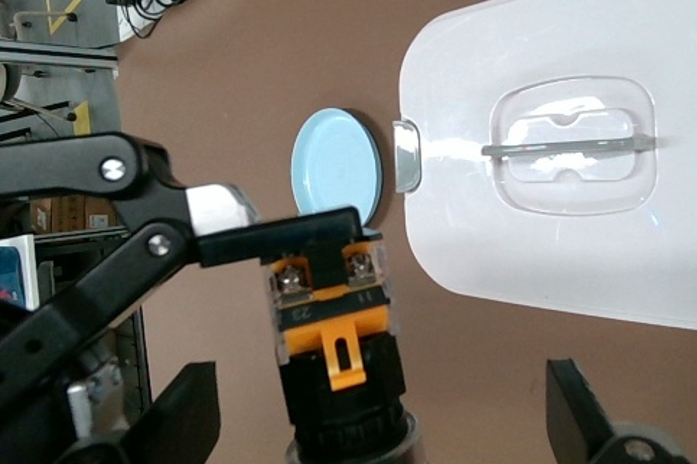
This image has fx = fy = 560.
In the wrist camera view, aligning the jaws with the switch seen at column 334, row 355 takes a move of 1.0 cm to the left and 1.7 cm up.
